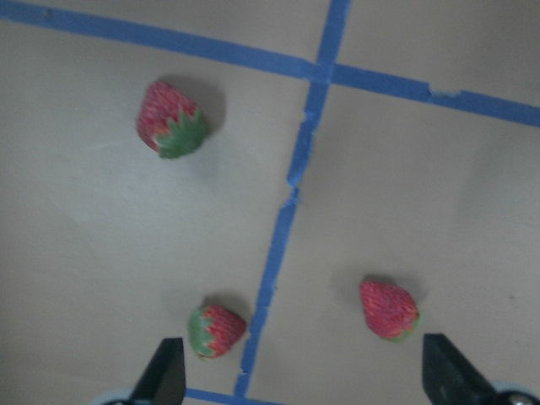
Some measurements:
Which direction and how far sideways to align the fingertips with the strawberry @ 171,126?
5.8 centimeters left.

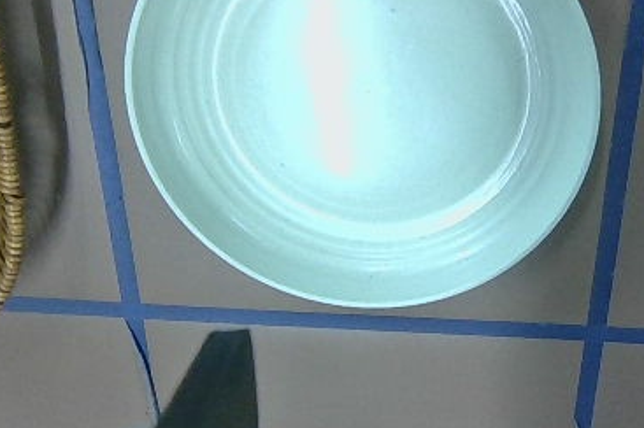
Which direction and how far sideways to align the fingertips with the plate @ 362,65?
4.9 centimeters left.

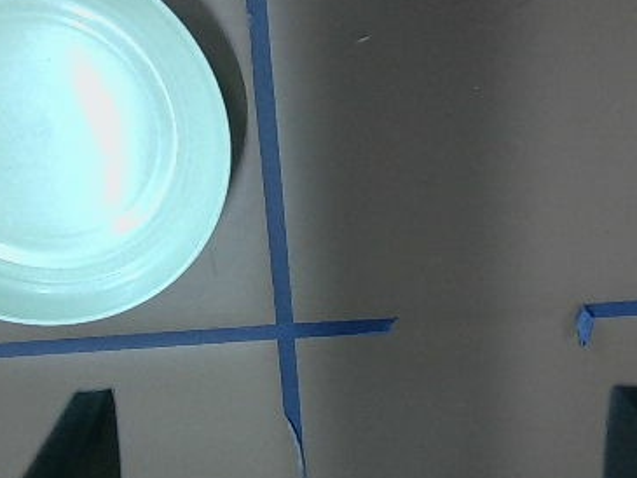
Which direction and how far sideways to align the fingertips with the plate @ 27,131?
15.6 centimeters left.

